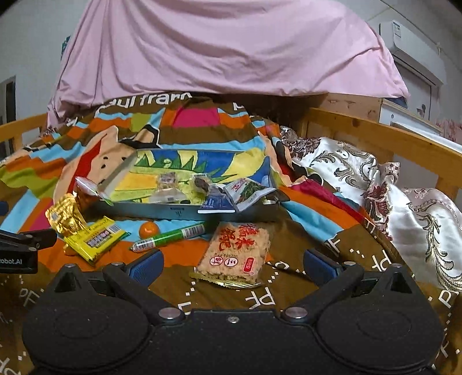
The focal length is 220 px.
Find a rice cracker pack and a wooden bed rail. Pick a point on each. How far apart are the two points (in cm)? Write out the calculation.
Rice cracker pack: pixel (235, 254), depth ≈ 25.5 cm
Wooden bed rail: pixel (390, 136), depth ≈ 36.6 cm
Gap in the image plane ≈ 39.7 cm
Depth gap = 36.6 − 25.5 = 11.1 cm
Total distance = √(gap in the image plane² + depth gap²) = √(39.7² + 11.1²) = 41.2 cm
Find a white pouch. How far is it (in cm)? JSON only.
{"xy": [248, 194], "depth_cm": 32.8}
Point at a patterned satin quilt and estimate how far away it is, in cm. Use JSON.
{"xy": [346, 164], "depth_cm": 41.7}
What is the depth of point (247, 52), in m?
0.63
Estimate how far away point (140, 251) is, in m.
0.28
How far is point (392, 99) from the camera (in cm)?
57.5
